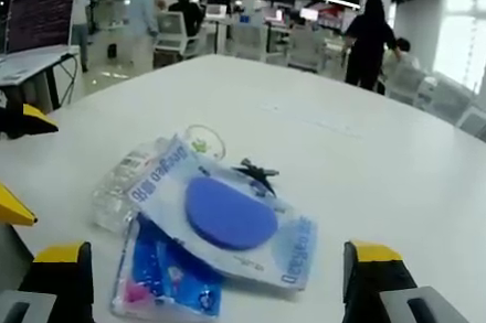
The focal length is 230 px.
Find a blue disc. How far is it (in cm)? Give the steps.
Location: (232, 214)
Edge pixels: (185, 196), (268, 239)
Span in the image = √((268 − 185)² + (239 − 196)²) = 93 px
Actual span ≈ 10.1 cm
Depth = focal length × actual span ÷ span in the image = 230 × 10.1 ÷ 93 = 25.0 cm
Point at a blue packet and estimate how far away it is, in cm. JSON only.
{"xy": [165, 281], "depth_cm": 16.9}
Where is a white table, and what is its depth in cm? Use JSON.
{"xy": [386, 171], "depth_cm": 38.0}
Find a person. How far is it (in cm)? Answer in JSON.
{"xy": [370, 38], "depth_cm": 172.1}
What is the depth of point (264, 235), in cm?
23.2
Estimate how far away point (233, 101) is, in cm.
62.7
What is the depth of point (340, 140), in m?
0.479
